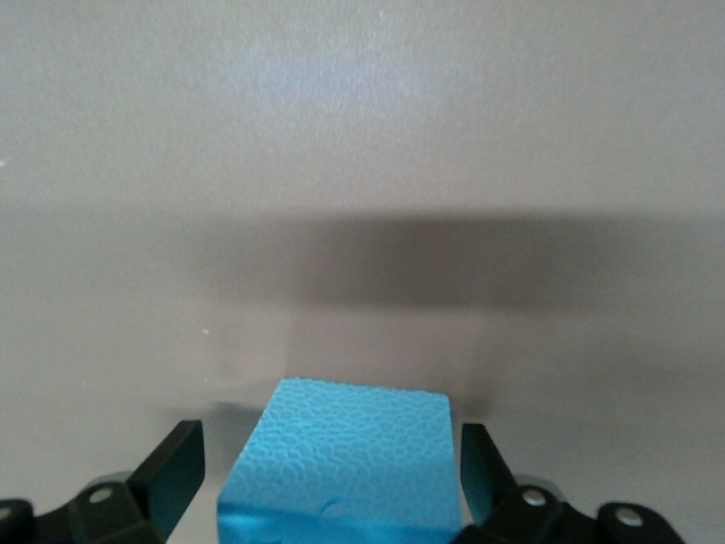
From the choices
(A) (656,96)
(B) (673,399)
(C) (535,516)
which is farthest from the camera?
(B) (673,399)

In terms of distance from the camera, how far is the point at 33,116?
146 millimetres

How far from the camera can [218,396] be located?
16.6 cm

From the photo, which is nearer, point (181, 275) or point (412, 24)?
point (412, 24)

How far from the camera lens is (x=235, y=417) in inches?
6.60

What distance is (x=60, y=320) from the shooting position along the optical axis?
0.540ft

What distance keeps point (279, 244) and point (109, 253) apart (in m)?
0.063

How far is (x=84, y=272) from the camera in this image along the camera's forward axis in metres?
0.159

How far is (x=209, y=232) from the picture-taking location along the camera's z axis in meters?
0.150

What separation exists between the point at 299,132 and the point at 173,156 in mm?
43

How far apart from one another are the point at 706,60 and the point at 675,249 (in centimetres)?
5.4

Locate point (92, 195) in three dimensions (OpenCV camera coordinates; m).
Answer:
(-0.095, -0.027, 0.151)

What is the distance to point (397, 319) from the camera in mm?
151

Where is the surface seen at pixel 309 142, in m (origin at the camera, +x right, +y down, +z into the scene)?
(-0.018, -0.042, 0.139)

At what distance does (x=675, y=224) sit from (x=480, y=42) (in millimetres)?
82

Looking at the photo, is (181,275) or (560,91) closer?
(560,91)

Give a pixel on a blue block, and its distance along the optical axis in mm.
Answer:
(346, 460), 122 mm

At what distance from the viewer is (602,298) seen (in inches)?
5.60
